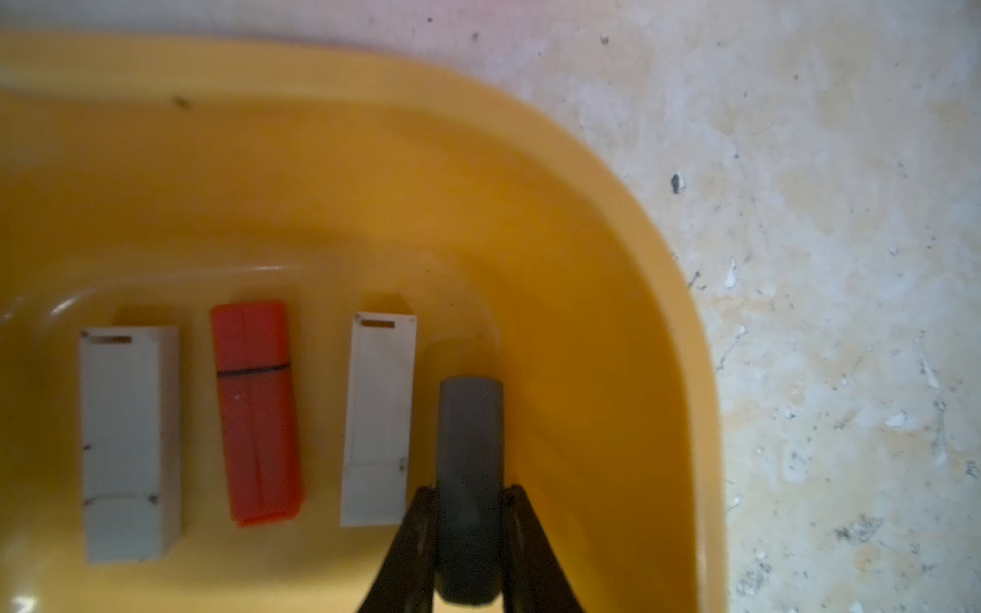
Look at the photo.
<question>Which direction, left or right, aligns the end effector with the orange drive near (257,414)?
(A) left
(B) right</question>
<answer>A</answer>
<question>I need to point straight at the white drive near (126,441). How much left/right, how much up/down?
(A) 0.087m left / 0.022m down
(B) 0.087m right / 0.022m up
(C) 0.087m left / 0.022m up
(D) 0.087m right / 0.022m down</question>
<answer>C</answer>
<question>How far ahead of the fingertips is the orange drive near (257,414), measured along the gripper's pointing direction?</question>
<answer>0.007m.</answer>
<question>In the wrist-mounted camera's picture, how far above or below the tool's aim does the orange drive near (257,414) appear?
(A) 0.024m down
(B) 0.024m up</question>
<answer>B</answer>
